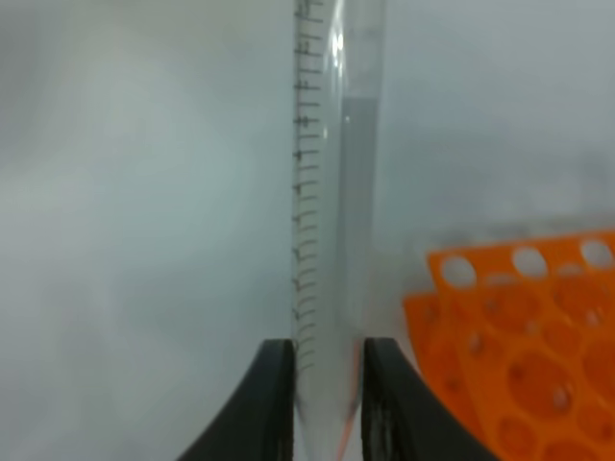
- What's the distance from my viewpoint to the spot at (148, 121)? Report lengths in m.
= 0.358
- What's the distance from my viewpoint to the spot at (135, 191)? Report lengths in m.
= 0.333
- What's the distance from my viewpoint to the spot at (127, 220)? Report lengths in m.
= 0.324
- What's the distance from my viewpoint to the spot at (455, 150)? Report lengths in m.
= 0.379
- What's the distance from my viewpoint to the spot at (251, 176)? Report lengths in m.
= 0.350
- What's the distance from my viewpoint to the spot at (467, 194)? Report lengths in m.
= 0.363
